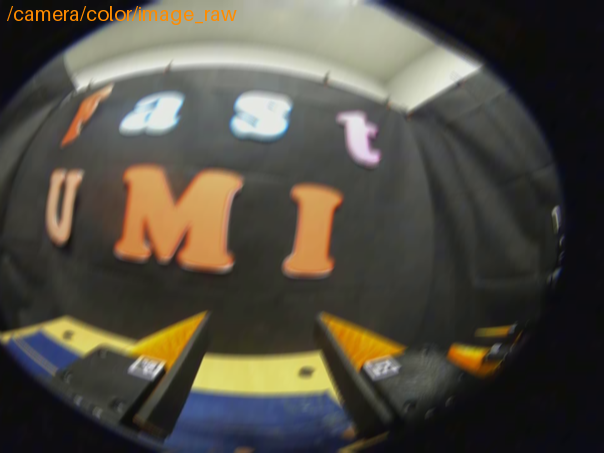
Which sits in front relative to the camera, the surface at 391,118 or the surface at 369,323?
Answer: surface at 369,323
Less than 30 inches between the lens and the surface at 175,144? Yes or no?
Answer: yes
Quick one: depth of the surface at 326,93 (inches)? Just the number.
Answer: 27.9
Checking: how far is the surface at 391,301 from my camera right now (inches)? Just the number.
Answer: 28.0
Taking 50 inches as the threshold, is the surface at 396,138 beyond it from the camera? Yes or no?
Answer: no
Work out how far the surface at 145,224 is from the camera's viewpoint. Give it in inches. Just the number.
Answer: 18.4
